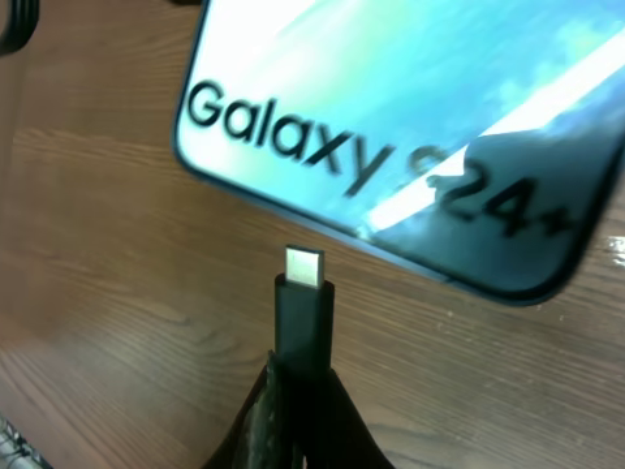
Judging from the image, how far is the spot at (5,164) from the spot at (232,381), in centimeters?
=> roughly 57.5 centimeters
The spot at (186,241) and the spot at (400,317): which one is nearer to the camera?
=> the spot at (400,317)
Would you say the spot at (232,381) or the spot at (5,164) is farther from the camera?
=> the spot at (5,164)
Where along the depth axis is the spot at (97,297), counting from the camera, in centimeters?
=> roughly 51.7 centimeters
